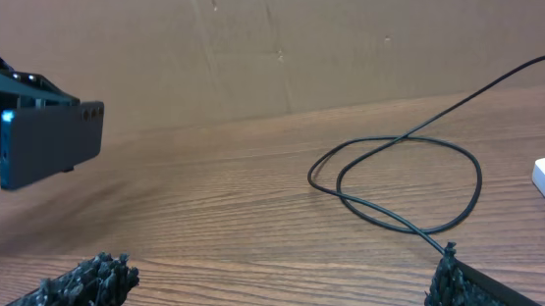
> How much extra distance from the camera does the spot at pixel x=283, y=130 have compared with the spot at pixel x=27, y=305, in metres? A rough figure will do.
0.53 m
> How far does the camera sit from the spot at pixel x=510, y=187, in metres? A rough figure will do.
0.33 m
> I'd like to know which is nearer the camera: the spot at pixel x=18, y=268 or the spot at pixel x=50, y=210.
the spot at pixel x=18, y=268
